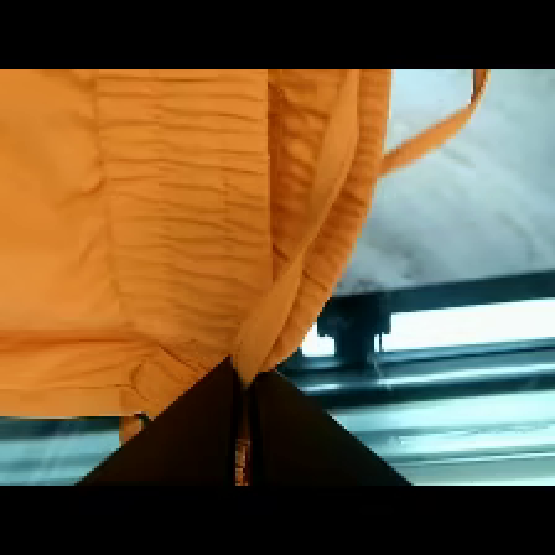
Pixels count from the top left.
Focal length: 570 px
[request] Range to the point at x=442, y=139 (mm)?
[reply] 248 millimeters
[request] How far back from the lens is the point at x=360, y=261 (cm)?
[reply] 28.0 centimeters
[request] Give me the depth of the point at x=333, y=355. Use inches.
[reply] 11.9 inches
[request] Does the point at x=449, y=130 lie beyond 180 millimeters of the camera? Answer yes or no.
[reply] Yes
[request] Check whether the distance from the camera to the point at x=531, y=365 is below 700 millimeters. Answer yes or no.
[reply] Yes
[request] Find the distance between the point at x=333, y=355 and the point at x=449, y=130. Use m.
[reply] 0.124 meters
